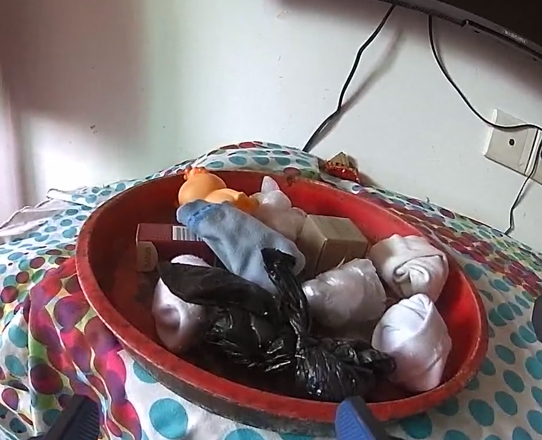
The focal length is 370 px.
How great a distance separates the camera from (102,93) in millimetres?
706

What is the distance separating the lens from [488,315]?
1.088 ft

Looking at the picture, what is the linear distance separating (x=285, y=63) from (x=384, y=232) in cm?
35.6

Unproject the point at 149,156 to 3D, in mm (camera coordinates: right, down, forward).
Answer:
(-247, -138, 738)

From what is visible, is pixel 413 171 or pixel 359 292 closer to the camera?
pixel 359 292

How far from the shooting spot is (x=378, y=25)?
535 millimetres

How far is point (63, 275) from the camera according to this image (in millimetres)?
258

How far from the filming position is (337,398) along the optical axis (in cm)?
16.7

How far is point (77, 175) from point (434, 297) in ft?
2.640

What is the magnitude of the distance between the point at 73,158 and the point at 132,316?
698 millimetres

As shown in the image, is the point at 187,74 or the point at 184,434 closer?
the point at 184,434

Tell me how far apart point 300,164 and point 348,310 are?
0.343m

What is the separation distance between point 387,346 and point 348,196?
0.238 metres

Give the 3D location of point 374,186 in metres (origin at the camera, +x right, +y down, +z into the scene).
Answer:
(0.178, -0.062, 0.626)

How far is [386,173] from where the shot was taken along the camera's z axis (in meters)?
0.630

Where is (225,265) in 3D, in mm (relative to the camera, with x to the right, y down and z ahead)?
(-32, 32, 257)

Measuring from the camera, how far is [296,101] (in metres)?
0.627

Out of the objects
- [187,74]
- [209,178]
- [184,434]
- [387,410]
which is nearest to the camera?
[387,410]

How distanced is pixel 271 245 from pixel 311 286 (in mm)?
38

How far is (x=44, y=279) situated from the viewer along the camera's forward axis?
0.251 meters

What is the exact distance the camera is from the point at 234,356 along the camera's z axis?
19.5 centimetres

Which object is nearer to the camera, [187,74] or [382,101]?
[382,101]

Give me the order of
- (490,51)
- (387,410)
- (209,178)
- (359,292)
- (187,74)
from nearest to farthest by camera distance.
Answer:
(387,410), (359,292), (209,178), (490,51), (187,74)
